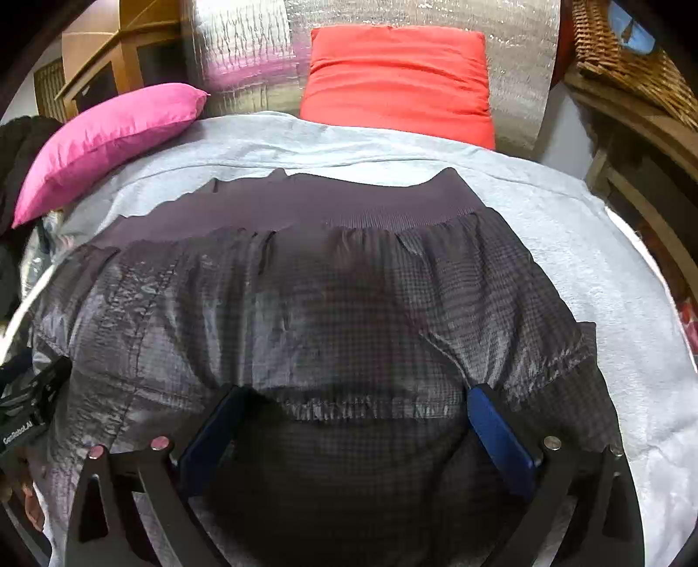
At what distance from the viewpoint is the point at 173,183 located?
25.8 centimetres

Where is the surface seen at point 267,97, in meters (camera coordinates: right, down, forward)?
(-0.218, -0.549, 0.524)

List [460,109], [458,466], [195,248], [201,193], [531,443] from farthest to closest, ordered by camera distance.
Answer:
[460,109] → [201,193] → [195,248] → [458,466] → [531,443]

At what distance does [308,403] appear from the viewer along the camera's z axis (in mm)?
102

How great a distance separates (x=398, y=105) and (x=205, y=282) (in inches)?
16.48

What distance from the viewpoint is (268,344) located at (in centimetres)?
11.1

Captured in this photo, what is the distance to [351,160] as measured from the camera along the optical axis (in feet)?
0.901

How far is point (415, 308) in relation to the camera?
12.0 cm

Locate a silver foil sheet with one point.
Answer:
[392, 13]

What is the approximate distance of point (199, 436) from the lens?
0.219 ft

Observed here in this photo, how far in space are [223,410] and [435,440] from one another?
0.274ft

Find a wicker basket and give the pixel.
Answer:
(628, 57)

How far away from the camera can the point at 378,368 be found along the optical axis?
104mm

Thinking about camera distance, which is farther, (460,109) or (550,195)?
(460,109)

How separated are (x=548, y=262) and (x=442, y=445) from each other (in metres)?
0.190

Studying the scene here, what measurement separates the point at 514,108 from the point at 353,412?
662 mm

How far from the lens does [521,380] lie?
100 millimetres

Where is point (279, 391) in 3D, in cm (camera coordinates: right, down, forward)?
(-2.9, 3.6, 10.4)

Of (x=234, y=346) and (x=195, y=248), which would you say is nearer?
(x=234, y=346)
